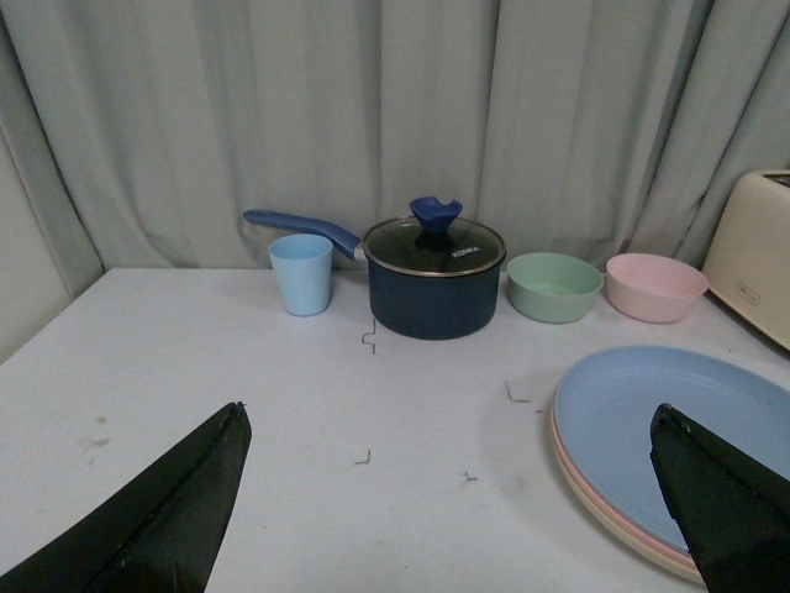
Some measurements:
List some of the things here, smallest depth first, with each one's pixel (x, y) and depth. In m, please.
blue plate: [606, 403]; 0.456 m
dark blue saucepan: [433, 273]; 0.522 m
light blue cup: [301, 263]; 0.568 m
beige toaster: [747, 264]; 0.585 m
gray curtain: [590, 130]; 0.596 m
gray curtain: [78, 264]; 0.660 m
green bowl: [557, 288]; 0.661 m
pink bowl: [644, 287]; 0.665 m

